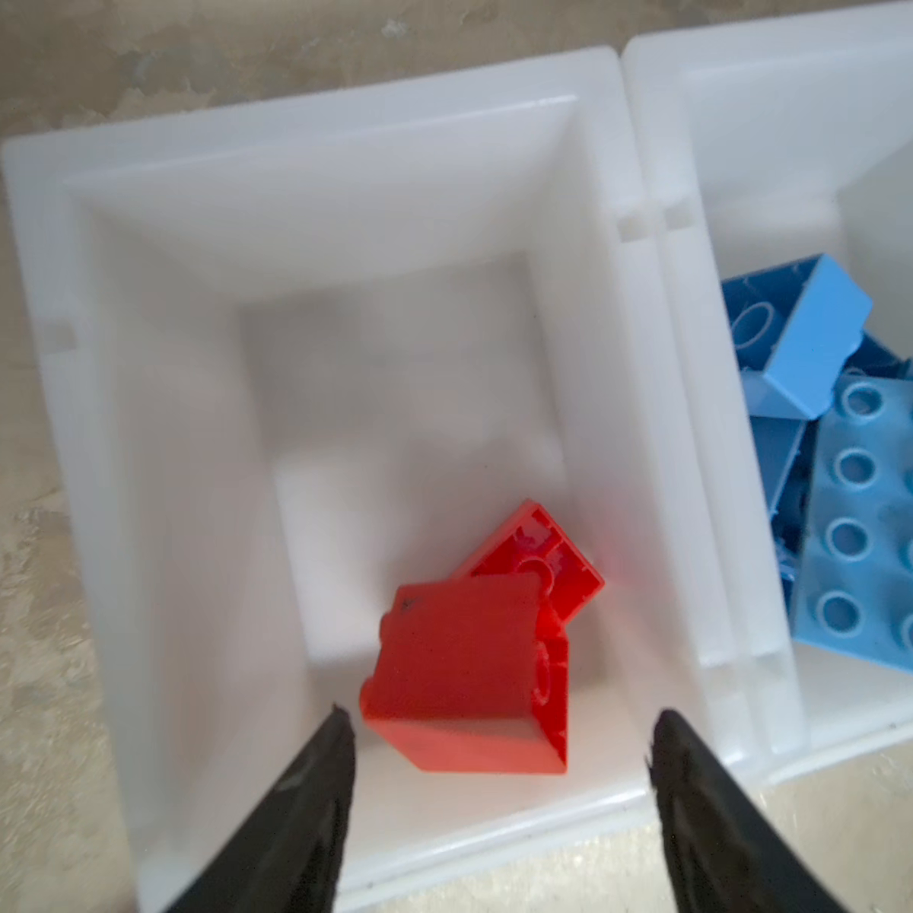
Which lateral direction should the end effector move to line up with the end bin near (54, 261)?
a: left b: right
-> a: left
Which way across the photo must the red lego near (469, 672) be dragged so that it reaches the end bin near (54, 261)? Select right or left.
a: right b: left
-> b: left
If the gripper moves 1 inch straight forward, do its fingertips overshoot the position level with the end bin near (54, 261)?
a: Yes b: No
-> b: No
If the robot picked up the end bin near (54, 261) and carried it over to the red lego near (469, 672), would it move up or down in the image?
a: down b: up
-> a: down
